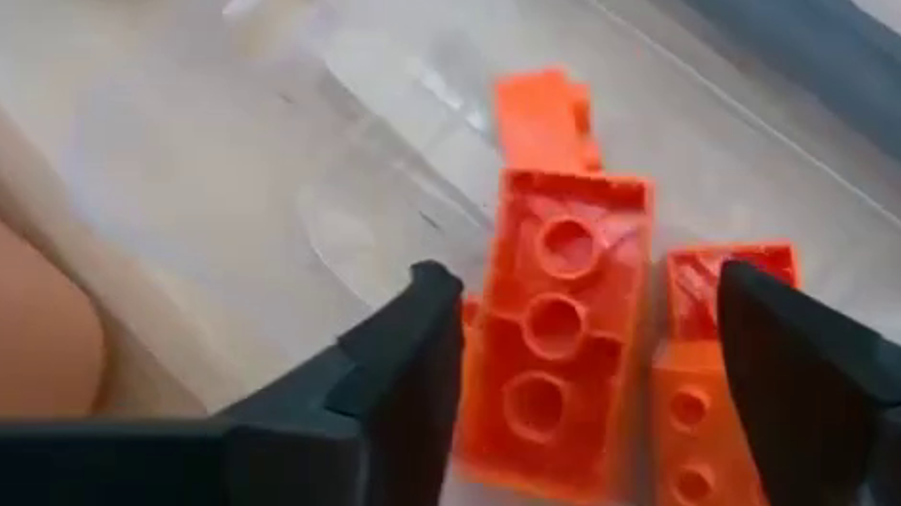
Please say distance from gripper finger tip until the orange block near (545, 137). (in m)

0.062

